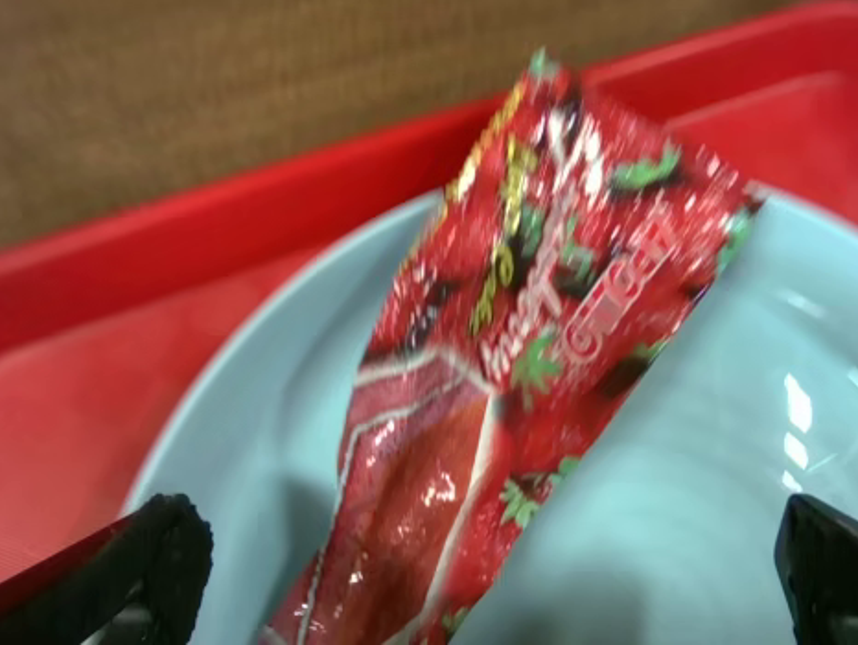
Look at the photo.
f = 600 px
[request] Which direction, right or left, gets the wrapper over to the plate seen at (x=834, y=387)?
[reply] Right.
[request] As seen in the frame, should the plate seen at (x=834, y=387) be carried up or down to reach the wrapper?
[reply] Up.
